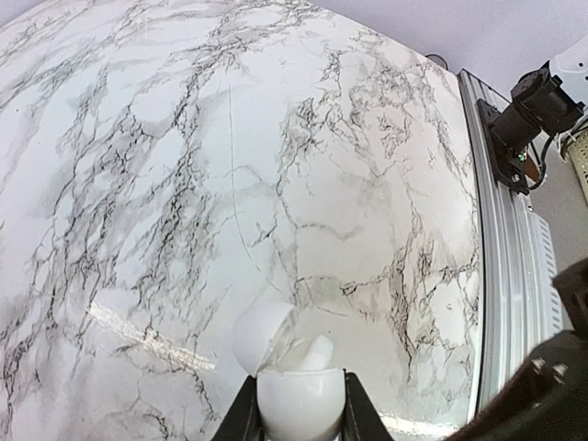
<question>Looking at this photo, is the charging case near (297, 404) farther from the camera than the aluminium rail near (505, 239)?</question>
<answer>No.</answer>
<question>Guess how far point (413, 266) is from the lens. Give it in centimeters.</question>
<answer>Approximately 24.0 centimeters.</answer>
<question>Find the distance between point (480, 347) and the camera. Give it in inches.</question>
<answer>Approximately 8.7 inches.</answer>
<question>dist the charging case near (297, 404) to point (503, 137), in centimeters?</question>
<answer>Approximately 45.4 centimeters.</answer>
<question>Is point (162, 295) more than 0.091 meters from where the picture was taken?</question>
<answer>Yes.</answer>
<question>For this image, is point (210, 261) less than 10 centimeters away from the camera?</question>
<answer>No.</answer>
